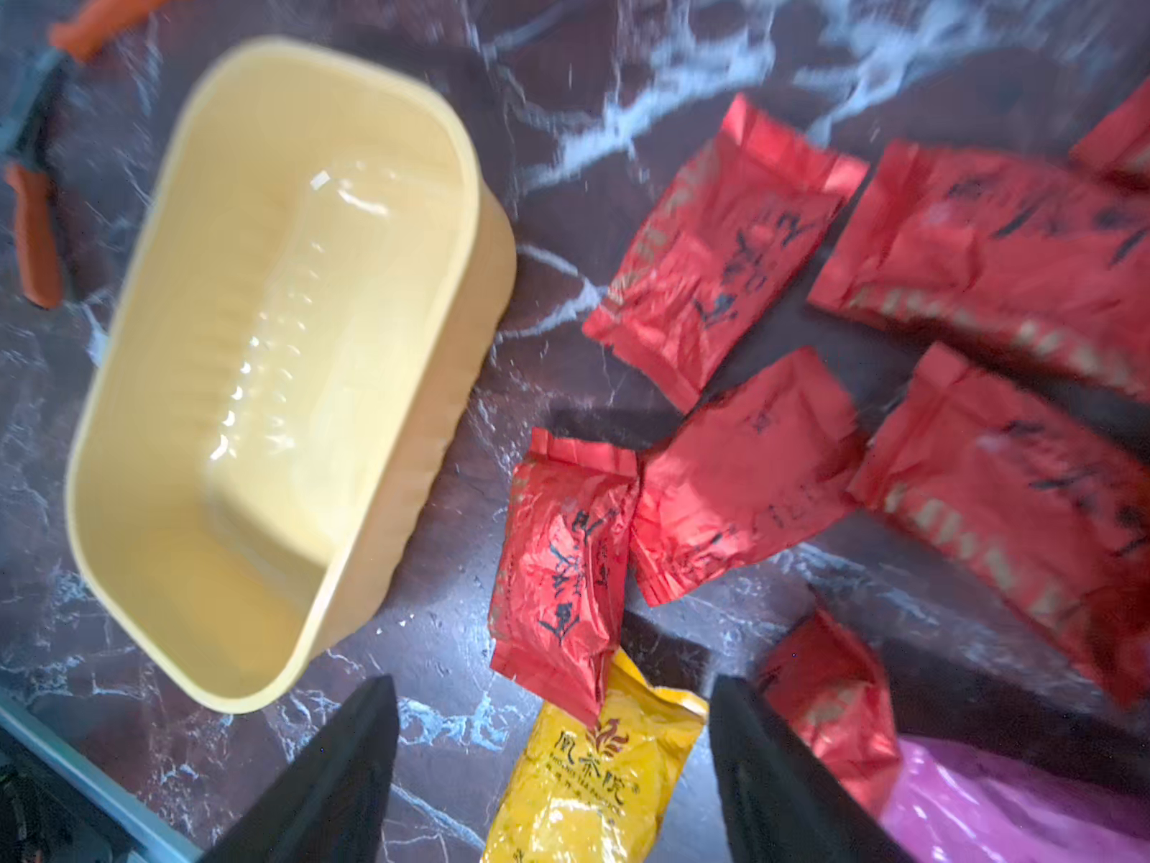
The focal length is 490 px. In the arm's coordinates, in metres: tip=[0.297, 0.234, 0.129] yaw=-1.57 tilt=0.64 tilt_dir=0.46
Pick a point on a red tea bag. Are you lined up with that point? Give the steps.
Red tea bag: pixel (746, 480)
Spot straight below the gripper: (636, 584)
Offset right in the picture: about 0.042 m
Offset up in the picture: about 0.039 m
Picture right, in the arm's axes = (cos(yaw), sin(yaw)) = (cos(-1.57), sin(-1.57)) = (0.001, -1.000)
Picture up, in the arm's axes = (-sin(yaw), cos(yaw)) = (1.000, 0.001)
Move = offset right * picture right + offset up * picture up = 0.042 * (0.001, -1.000) + 0.039 * (1.000, 0.001) = (0.039, -0.042) m
Goal = tip + move = (0.297, 0.234) + (0.039, -0.042) = (0.336, 0.192) m
Distance to move = sqrt(0.039^2 + (-0.042)^2) = 0.057 m
Lined up (within 0.02 m)? 0.057 >= 0.02, so no
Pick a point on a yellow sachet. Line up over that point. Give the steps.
Yellow sachet: pixel (593, 780)
Spot straight below the gripper: (636, 584)
Offset right in the picture: about -0.013 m
Offset up in the picture: about -0.062 m
Picture right, in the arm's axes = (cos(yaw), sin(yaw)) = (cos(-1.57), sin(-1.57)) = (0.001, -1.000)
Picture up, in the arm's axes = (-sin(yaw), cos(yaw)) = (1.000, 0.001)
Move = offset right * picture right + offset up * picture up = -0.013 * (0.001, -1.000) + (-0.062) * (1.000, 0.001) = (-0.062, 0.013) m
Goal = tip + move = (0.297, 0.234) + (-0.062, 0.013) = (0.235, 0.247) m
Distance to move = sqrt((-0.062)^2 + 0.013^2) = 0.063 m
Lined up to begin with (within 0.02 m)? 0.063 >= 0.02, so no
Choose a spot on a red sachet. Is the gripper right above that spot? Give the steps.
Red sachet: pixel (732, 231)
Spot straight below the gripper: (636, 584)
Offset right in the picture: about 0.039 m
Offset up in the picture: about 0.122 m
Picture right, in the arm's axes = (cos(yaw), sin(yaw)) = (cos(-1.57), sin(-1.57)) = (0.001, -1.000)
Picture up, in the arm's axes = (-sin(yaw), cos(yaw)) = (1.000, 0.001)
Move = offset right * picture right + offset up * picture up = 0.039 * (0.001, -1.000) + 0.122 * (1.000, 0.001) = (0.122, -0.039) m
Goal = tip + move = (0.297, 0.234) + (0.122, -0.039) = (0.419, 0.195) m
Distance to move = sqrt(0.122^2 + (-0.039)^2) = 0.128 m
Lined up (within 0.02 m)? 0.128 >= 0.02, so no
